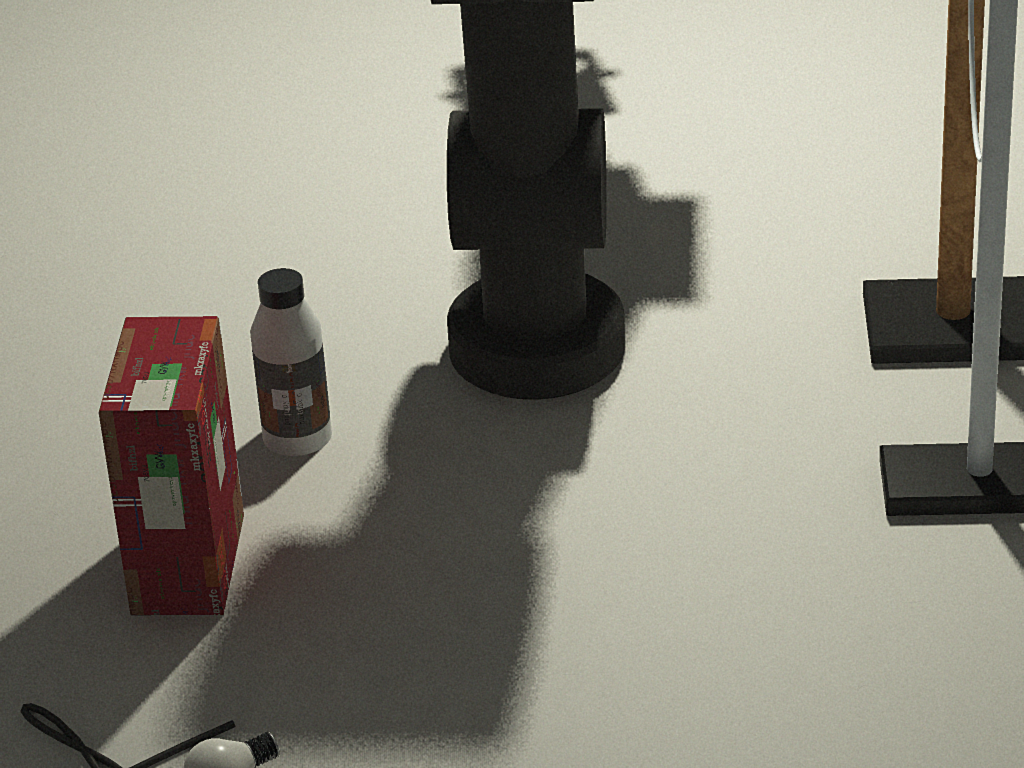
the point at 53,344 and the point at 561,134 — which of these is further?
the point at 53,344

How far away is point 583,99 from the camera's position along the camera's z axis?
240.7cm

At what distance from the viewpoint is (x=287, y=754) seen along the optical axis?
178.0 cm

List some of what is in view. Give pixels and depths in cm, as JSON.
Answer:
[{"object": "bulb", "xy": [233, 753], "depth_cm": 173.5}, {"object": "box", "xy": [172, 465], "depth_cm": 182.4}]

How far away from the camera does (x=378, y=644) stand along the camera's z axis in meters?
1.860

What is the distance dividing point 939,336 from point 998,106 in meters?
0.322

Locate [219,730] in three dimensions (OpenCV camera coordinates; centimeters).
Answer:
(-17.6, 20.9, 179.5)

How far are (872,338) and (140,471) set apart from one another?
550 mm

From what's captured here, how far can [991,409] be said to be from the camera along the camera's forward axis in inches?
75.48

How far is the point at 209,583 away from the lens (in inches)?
73.85

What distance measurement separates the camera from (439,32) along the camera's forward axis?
8.240 ft

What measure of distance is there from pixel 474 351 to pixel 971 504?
1.191 ft

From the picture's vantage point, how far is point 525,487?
1985mm

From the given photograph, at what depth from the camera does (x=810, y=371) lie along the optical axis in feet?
6.822

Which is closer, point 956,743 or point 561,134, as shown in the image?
point 956,743

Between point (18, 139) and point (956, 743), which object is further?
point (18, 139)

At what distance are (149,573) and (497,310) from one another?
336 mm

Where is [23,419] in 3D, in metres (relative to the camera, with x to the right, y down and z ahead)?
(-0.340, 0.025, 2.078)
